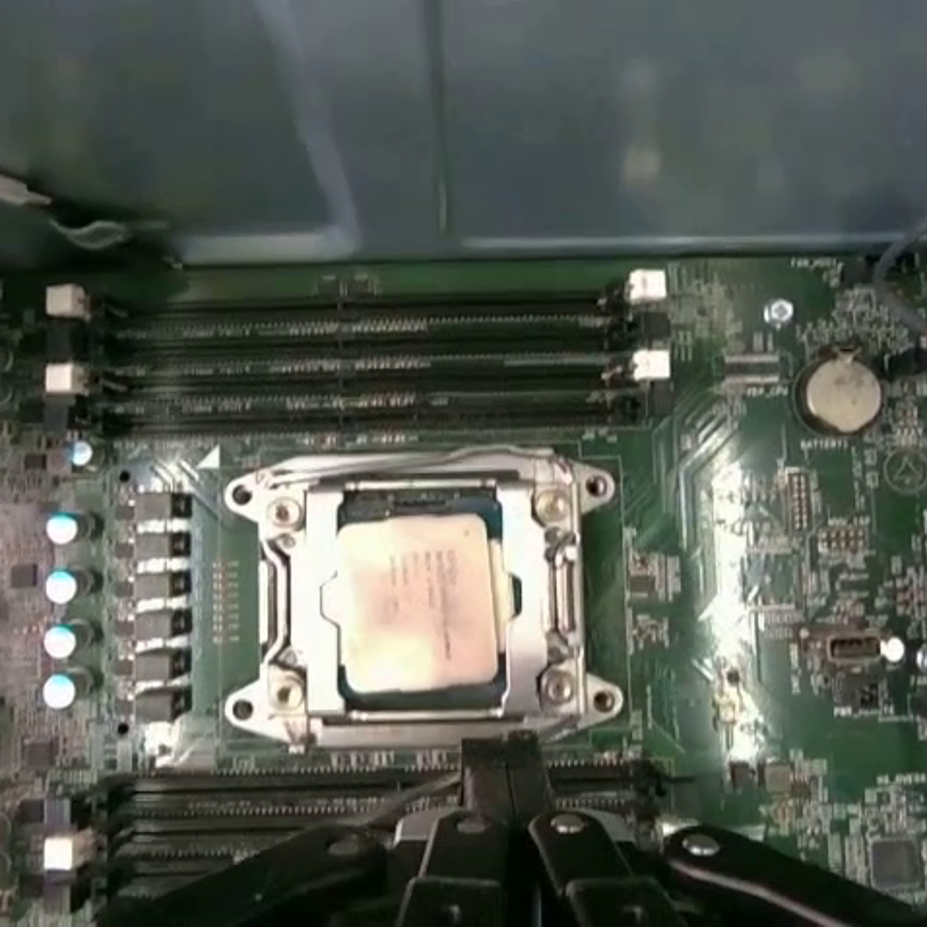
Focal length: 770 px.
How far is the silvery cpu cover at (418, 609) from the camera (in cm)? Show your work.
True size ≈ 7.5 cm
Opposite edges: (413, 455), (424, 746)
Size in pixels = √((424 - 413)² + (746 - 455)²) = 291 px
Distance = focal length × true size / size in pixels = 770 × 7.5 / 291 = 19.8 cm
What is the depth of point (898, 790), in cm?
20.0
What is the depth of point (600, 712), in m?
0.20
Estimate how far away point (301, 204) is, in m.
0.18
